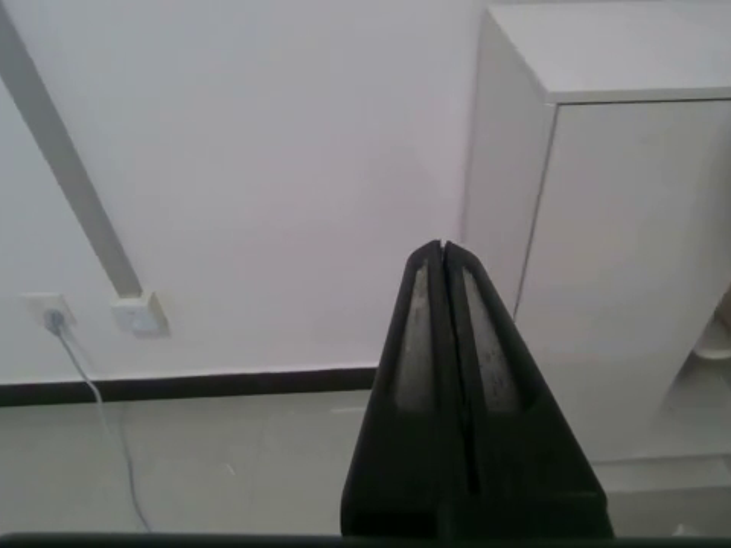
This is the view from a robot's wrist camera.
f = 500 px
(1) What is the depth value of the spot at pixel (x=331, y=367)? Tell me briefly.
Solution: 102.8 cm from the camera.
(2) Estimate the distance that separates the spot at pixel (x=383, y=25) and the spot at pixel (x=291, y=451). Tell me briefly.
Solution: Best guess: 77.1 cm.
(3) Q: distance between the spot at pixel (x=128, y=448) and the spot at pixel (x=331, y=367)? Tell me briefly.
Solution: It's about 42.6 cm.
